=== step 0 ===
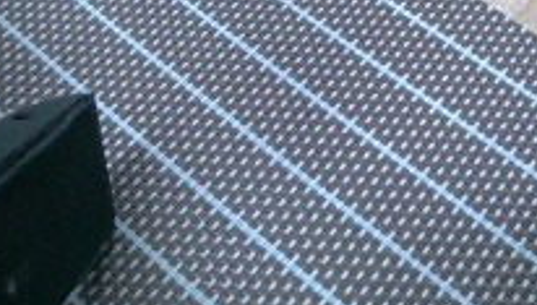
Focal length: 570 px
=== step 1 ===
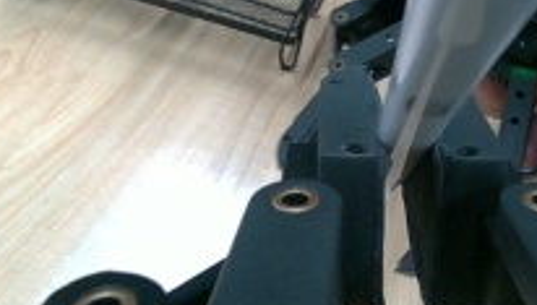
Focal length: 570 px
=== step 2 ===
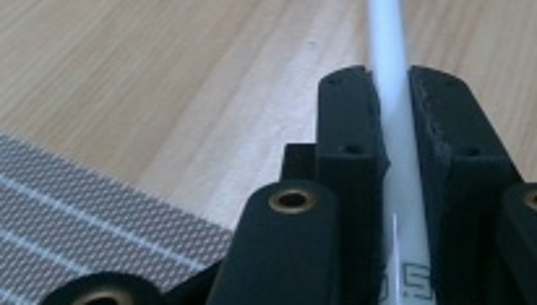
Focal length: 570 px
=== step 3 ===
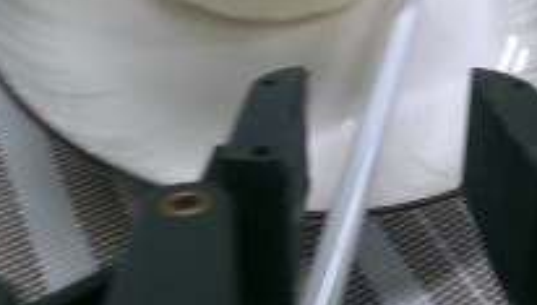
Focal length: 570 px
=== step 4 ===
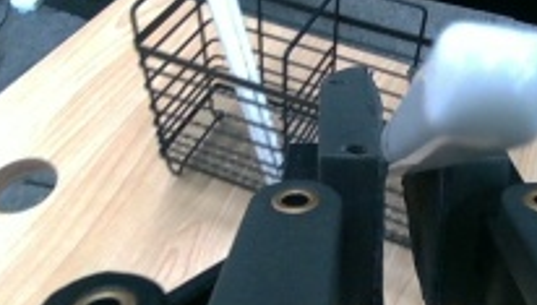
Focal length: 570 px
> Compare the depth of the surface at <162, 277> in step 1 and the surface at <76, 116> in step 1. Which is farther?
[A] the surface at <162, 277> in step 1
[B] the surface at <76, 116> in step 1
B
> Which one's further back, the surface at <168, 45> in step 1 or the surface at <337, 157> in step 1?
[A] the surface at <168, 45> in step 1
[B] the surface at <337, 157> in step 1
A
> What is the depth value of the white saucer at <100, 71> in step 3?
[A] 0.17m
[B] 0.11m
A
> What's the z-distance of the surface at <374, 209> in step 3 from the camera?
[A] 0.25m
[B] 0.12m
B
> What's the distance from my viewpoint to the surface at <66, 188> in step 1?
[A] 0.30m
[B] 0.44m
A
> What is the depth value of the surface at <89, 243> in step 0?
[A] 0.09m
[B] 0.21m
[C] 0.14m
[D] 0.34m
A
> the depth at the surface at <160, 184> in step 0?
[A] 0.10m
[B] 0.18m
A
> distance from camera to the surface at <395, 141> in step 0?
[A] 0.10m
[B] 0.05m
A
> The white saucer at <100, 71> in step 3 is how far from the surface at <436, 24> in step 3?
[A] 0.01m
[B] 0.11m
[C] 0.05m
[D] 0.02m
B
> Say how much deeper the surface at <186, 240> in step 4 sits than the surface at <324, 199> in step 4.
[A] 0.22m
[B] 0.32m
B
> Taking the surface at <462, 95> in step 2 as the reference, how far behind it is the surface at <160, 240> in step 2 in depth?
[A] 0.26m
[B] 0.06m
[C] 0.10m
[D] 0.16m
B
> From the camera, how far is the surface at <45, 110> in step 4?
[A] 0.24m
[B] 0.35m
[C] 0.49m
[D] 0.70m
C
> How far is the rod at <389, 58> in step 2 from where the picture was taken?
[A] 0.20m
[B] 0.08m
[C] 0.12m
C
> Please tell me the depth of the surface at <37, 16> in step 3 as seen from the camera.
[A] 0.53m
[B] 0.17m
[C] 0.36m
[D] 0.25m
B
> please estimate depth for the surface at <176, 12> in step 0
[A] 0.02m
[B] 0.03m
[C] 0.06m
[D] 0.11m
D
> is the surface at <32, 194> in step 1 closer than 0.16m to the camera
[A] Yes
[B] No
B
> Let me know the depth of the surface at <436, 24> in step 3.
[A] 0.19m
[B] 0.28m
A
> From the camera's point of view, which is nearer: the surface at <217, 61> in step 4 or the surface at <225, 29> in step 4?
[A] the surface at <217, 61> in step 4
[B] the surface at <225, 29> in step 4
B
